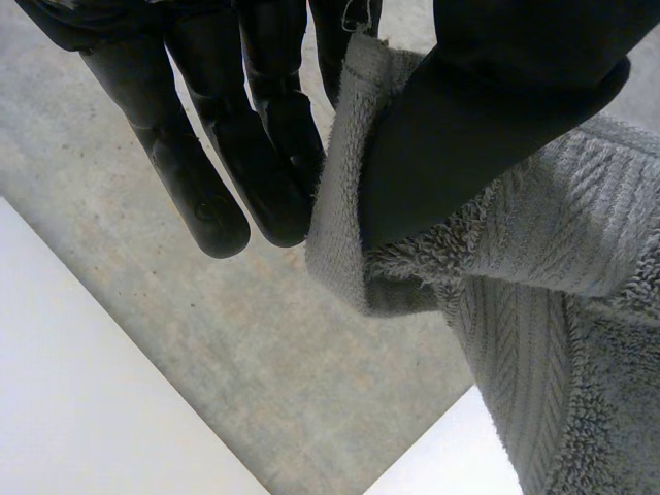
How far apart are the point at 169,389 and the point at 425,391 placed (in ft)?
1.533

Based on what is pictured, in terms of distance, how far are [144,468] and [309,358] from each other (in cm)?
32.1

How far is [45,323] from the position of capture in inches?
22.83

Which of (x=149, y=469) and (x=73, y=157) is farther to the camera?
(x=73, y=157)

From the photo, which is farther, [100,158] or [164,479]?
[100,158]

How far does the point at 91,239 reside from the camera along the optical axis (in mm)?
748

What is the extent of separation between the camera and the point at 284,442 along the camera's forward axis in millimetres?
743

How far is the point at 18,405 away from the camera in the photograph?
44.0 centimetres

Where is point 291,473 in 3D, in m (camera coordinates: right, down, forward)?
(-0.073, 0.410, 0.740)

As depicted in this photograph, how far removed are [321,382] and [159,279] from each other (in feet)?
1.168

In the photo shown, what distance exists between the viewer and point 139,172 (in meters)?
0.759

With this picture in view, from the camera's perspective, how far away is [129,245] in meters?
0.751

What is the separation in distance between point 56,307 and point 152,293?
0.156m

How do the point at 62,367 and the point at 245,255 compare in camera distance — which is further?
the point at 245,255

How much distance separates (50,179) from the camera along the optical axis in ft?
2.463

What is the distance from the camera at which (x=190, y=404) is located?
0.739 meters

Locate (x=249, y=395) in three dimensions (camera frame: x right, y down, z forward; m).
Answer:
(-0.151, 0.267, 0.745)

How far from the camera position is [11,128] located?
75.2 cm

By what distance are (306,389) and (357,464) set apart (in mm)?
168

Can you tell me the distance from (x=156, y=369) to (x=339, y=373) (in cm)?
33.4

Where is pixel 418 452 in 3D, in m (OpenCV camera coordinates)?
(0.155, 0.358, 0.716)
